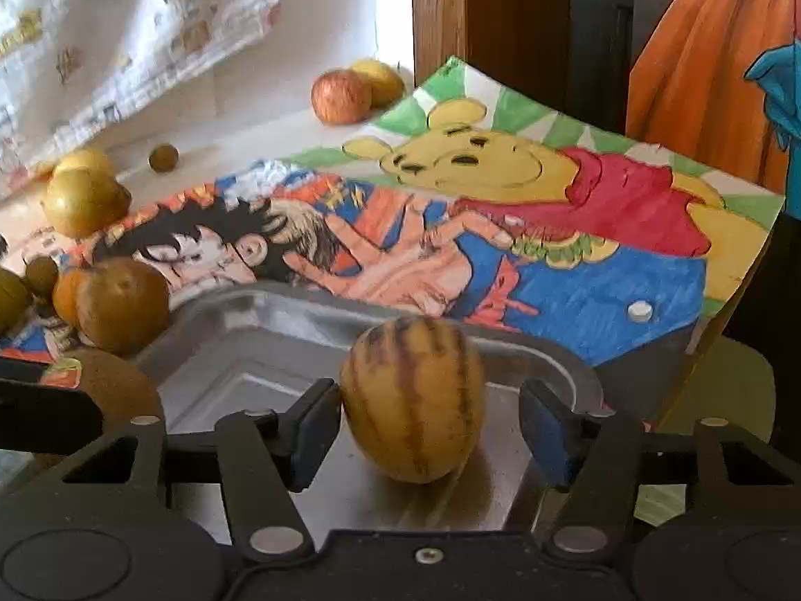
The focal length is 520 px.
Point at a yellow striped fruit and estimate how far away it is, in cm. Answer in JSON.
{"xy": [414, 399], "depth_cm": 11.8}
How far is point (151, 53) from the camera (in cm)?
39.6
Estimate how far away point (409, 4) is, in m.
0.54
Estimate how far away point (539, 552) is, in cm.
5.5
